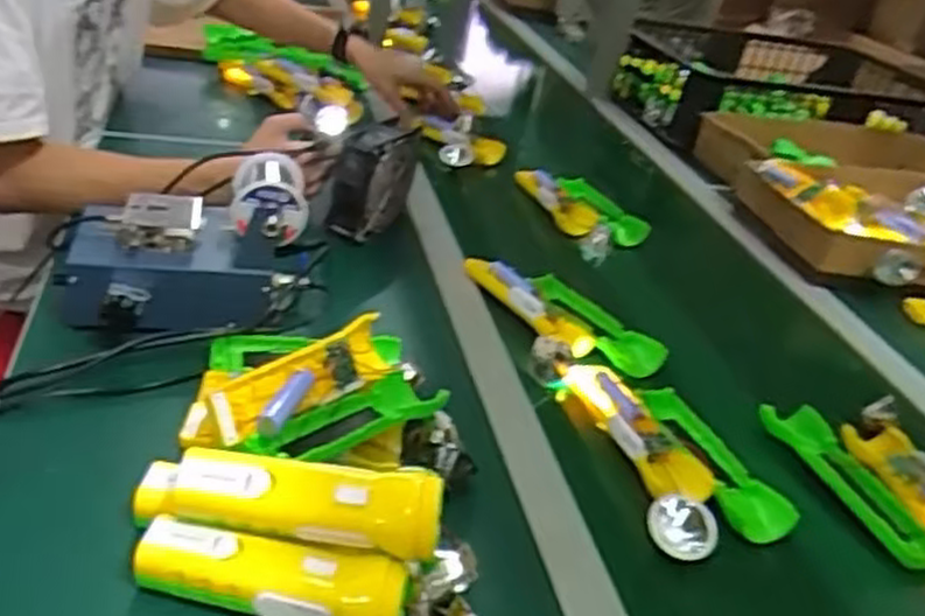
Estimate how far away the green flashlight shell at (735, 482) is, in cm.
71.8
